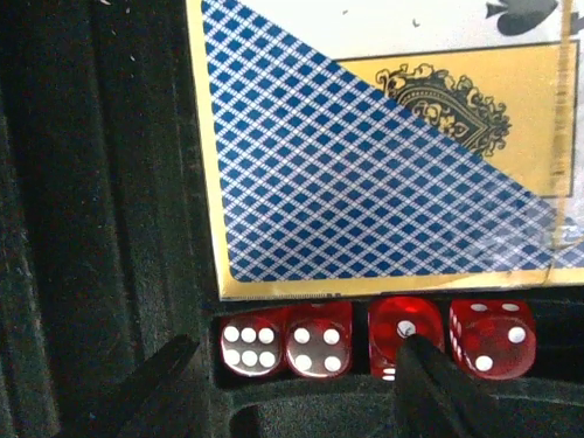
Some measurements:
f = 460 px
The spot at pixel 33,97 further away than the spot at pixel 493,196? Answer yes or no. yes
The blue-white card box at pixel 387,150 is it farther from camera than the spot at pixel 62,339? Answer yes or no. no
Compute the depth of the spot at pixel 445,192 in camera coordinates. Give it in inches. approximately 3.6 inches
